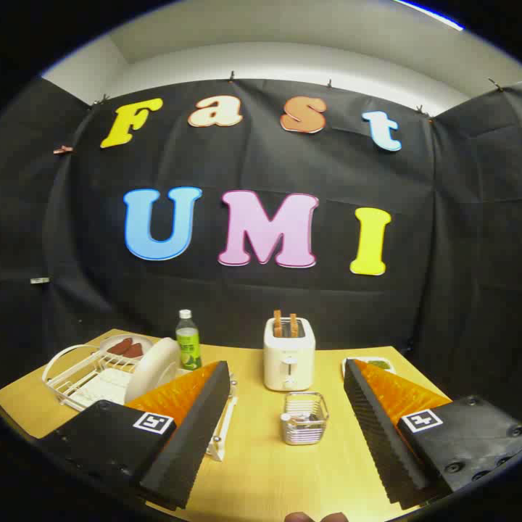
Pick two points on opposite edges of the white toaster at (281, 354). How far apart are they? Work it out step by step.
True span ≈ 11.5 cm
Opposite edges: (263, 354), (314, 354)
Span in pixels = 314 − 263 = 51 px
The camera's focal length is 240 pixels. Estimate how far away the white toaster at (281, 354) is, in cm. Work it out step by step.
Depth = focal length × true span / span in pixels = 240 × 11.5 / 51 = 54.1 cm
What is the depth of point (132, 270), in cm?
74.8
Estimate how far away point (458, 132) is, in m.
0.731
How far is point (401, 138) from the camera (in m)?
0.871
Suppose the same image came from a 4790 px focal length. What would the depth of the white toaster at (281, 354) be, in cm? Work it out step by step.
Depth = focal length × true span / span in pixels = 4790 × 11.5 / 51 = 1080.1 cm
